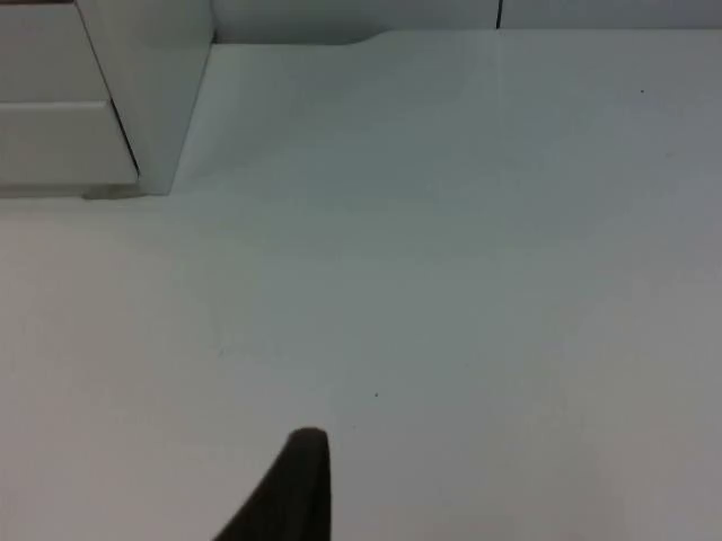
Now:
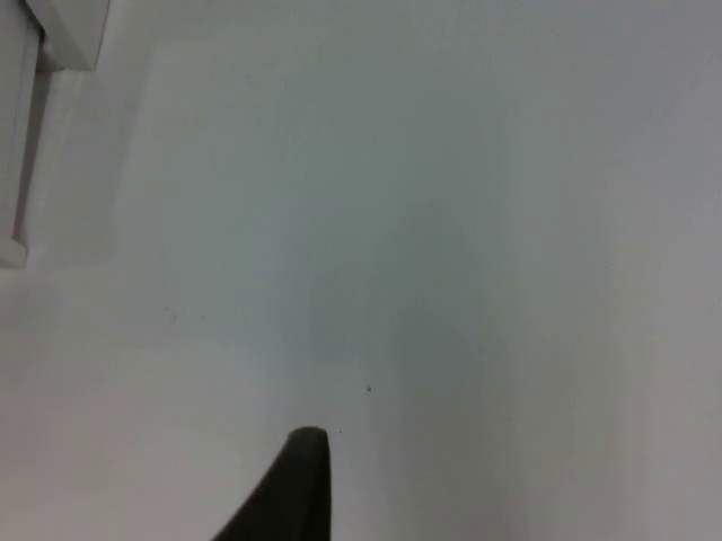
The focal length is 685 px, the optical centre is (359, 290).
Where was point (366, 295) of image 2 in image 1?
[372, 329]
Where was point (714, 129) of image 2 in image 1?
[634, 212]
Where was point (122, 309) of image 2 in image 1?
[182, 345]
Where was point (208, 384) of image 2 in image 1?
[248, 395]
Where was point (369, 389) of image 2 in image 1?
[377, 394]
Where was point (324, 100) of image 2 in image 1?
[337, 206]
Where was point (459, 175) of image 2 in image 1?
[441, 248]
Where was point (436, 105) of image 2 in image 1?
[421, 205]
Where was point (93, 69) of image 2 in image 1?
[167, 193]
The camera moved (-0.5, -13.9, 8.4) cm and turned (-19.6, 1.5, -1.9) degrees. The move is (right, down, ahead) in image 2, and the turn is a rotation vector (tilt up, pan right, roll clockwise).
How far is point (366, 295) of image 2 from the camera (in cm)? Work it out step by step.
Match in image 1: (372, 329)
Lens distortion: small
Corrected for the turn = (372, 329) rotated by (19.6, -1.5, 1.9) degrees = (357, 89)
Disparity in y = 89 − 295 = -206 px
Pixels from centre = 89 − 290 = -201 px
Depth = (focal length × move down − pixels from centre × move ahead) ÷ disparity = (685 × (-13.9) − (-201) × 8.4) ÷ (-206) = (-9521.5 − (-1688.4)) ÷ (-206) = -7833.1 ÷ (-206) = 38.0 cm
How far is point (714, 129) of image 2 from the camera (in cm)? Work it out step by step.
Match in image 1: (634, 212)
Lens distortion: small
Corrected for the turn = (634, 212) rotated by (19.6, -1.5, 1.9) degrees = (647, -33)
Disparity in y = -33 − 129 = -162 px
Pixels from centre = -33 − 290 = -323 px
Depth = (focal length × move down − pixels from centre × move ahead) ÷ disparity = (685 × (-13.9) − (-323) × 8.4) ÷ (-162) = (-9521.5 − (-2713.2)) ÷ (-162) = -6808.3 ÷ (-162) = 42.0 cm
